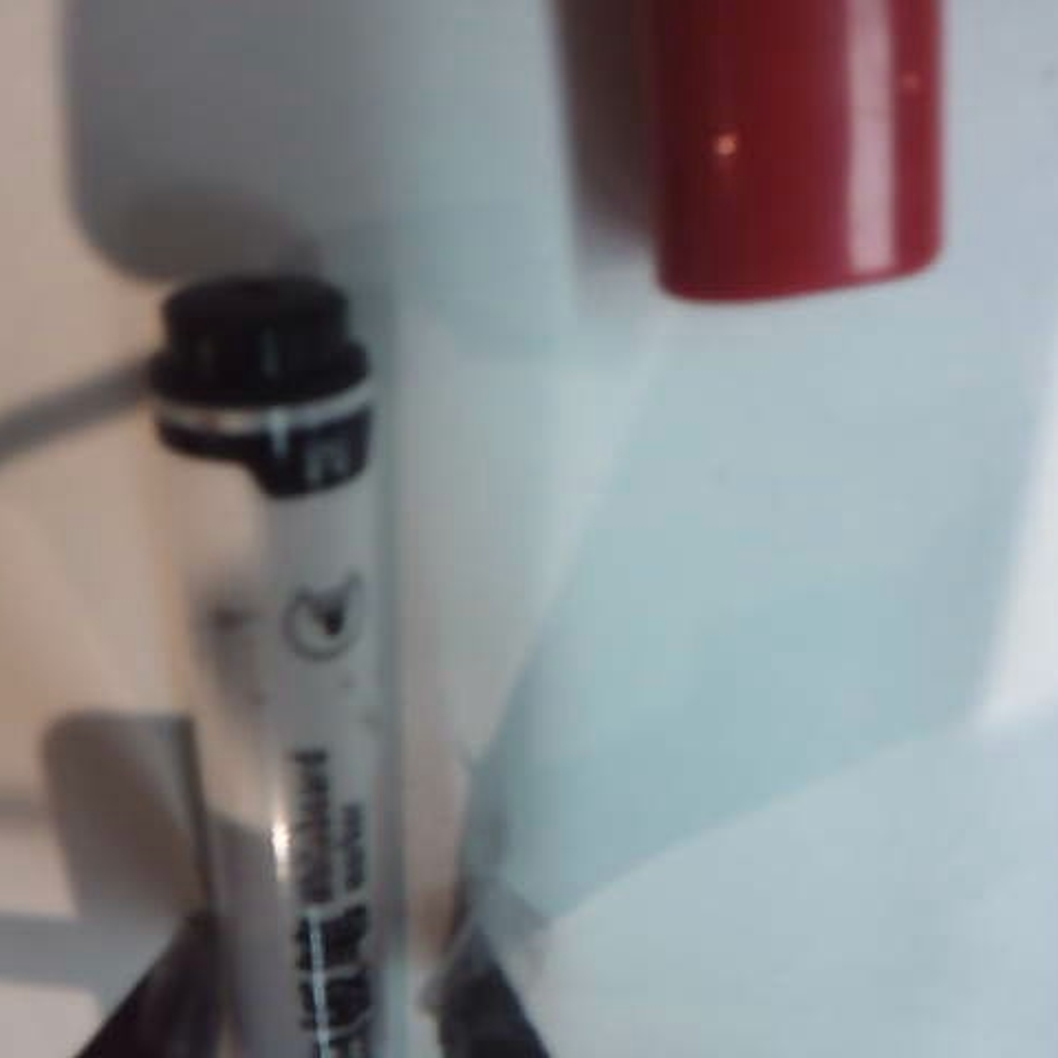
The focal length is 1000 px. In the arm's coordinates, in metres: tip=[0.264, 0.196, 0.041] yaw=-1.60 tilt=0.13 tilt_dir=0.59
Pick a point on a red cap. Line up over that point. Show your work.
Red cap: pixel (792, 146)
Going straight down, the gripper lands at: (338, 915)
Error right in the picture ≈ 0.028 m
Error up in the picture ≈ 0.071 m
Picture right, in the arm's axes = (cos(yaw), sin(yaw)) = (cos(-1.60), sin(-1.60)) = (-0.029, -1.000)
Picture up, in the arm's axes = (-sin(yaw), cos(yaw)) = (1.000, -0.029)
Move = error right · picture right + error up · picture up = 0.028 · (-0.029, -1.000) + 0.071 · (1.000, -0.029) = (0.070, -0.030) m
Goal = tip + move = (0.264, 0.196) + (0.070, -0.030) = (0.334, 0.166) m
Length of the move = √(0.070² + (-0.030)²) = 0.076 m
Lined up before the move (within 0.02 m)? 0.076 ≥ 0.02, so no
